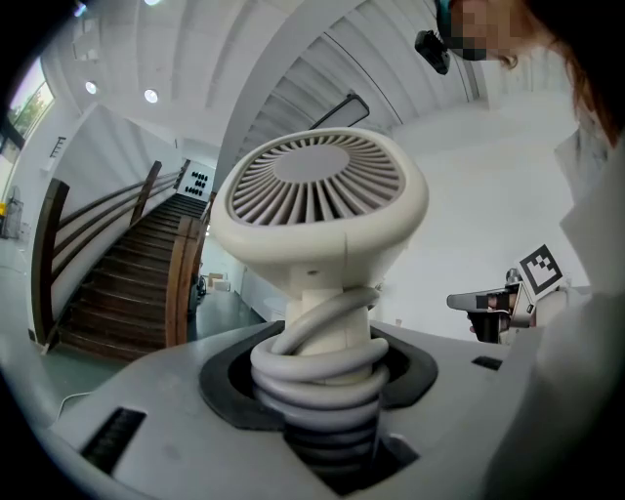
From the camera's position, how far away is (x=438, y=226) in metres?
0.813

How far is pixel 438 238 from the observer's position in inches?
31.56

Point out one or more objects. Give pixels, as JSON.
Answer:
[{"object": "dryer", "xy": [317, 187]}, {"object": "grey cord", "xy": [317, 366]}]

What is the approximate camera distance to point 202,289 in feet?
10.803

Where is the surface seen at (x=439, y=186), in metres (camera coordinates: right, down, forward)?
(0.897, -0.452, 0.826)

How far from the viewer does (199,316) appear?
2.051 m

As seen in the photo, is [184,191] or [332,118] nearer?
[332,118]

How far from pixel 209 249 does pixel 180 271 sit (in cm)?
617.9

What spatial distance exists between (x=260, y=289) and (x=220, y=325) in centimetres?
98.2

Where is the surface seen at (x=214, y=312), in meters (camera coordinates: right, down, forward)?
(-1.952, 1.247, 2.396)

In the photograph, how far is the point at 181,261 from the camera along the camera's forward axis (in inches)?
31.98

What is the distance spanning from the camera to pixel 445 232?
772mm

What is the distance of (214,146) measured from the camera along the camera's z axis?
4.065 m

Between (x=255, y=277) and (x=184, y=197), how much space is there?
3.608m

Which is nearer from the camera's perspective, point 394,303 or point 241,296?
point 394,303

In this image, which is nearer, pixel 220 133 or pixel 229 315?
pixel 229 315

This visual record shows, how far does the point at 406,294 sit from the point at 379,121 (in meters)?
1.622

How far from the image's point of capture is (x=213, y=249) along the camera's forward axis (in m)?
5.797
